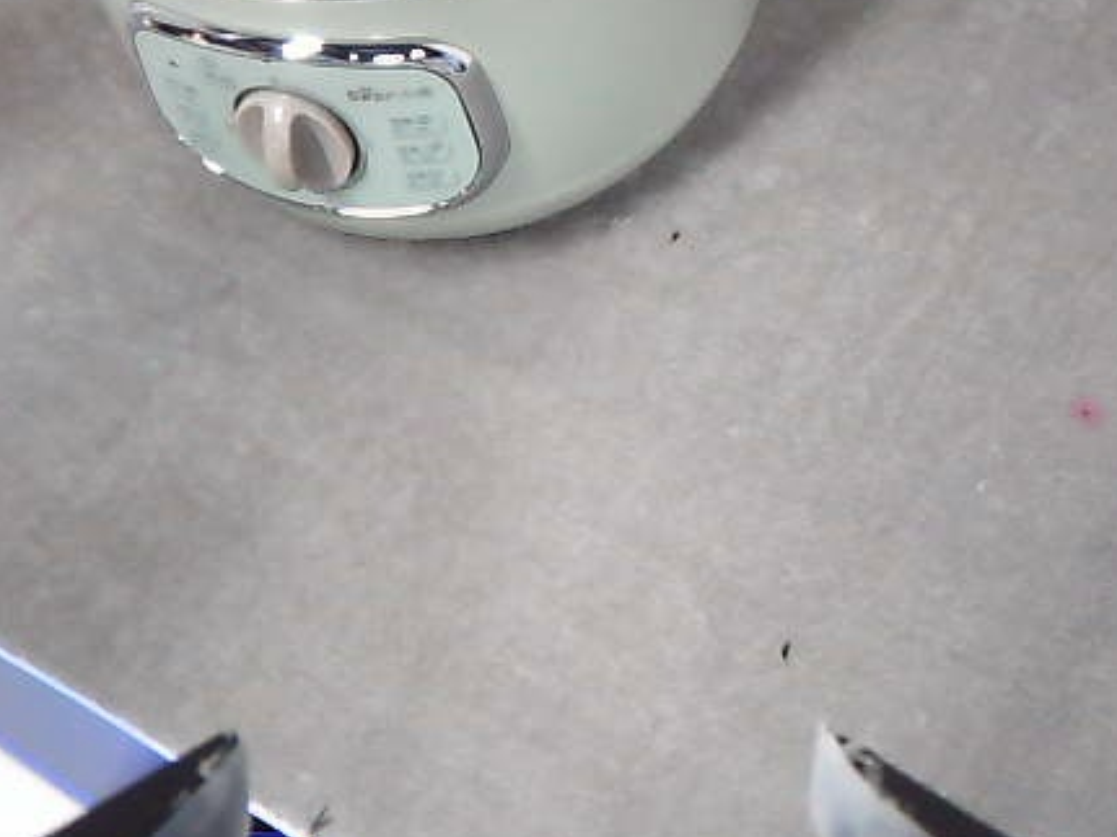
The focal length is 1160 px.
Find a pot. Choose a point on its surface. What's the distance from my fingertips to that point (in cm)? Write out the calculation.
Where the fingertips would meet: at (551, 763), depth ~ 13.4 cm
Pot: at (587, 47), depth ~ 35.8 cm
Forward = object depth - fingertip depth = 35.8 - 13.4 = 22.4 cm
Right of the fingertips ~ 1.1 cm
Down from the fingertips ~ -17.6 cm
Total distance = sqrt(forward**2 + right**2 + down**2) = sqrt(22.4**2 + 1.1**2 + (-17.6)**2) = 28.5 cm
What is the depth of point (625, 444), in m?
0.415
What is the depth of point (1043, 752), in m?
0.363
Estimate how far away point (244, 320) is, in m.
0.449
